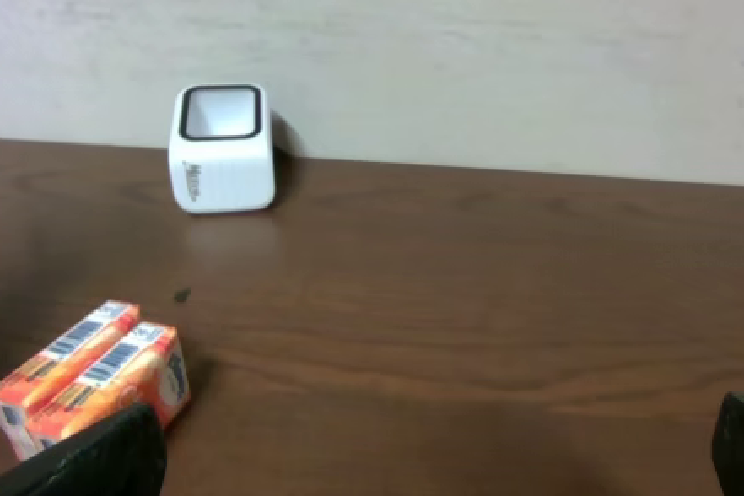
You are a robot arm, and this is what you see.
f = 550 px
**Question:** Ranking the objects by how close they appear to the image's bottom edge, closest first, does the packets at <86, 375> rank above the scanner at <220, 147>?
**Answer:** yes

**Question:** If an object at the centre and the scanner at <220, 147> were listed from right to left, would the scanner at <220, 147> be listed before or after the centre object?
**Answer:** after

**Question:** In a top-to-bottom list of what's in the photo, would the packets at <86, 375> be placed ahead of the scanner at <220, 147>?
**Answer:** no

